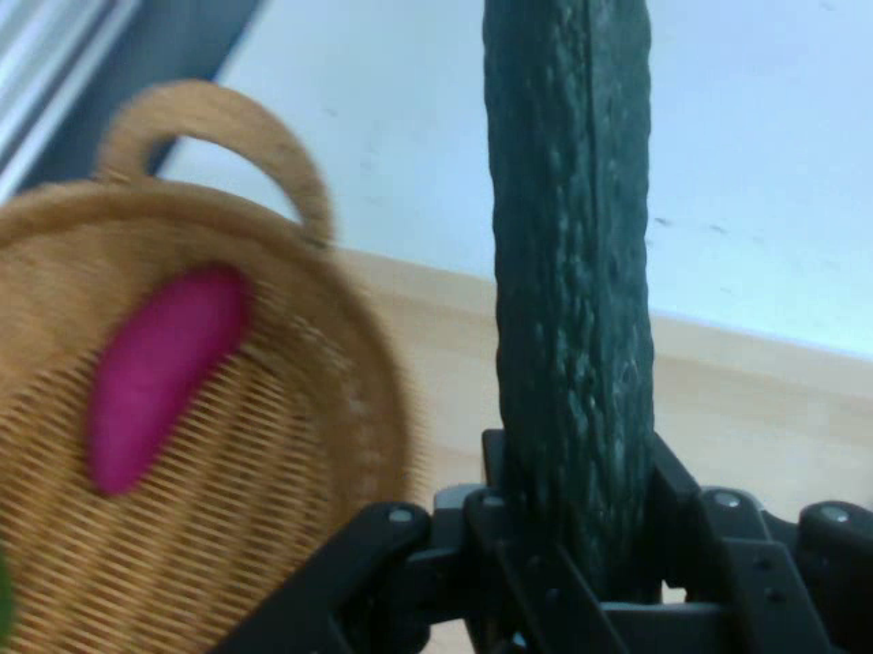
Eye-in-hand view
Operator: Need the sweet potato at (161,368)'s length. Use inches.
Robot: Estimated 4.1 inches.
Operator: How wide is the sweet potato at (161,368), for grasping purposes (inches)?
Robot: About 1.7 inches, judging by the image.
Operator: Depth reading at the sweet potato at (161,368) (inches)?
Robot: About 14.2 inches from the camera.
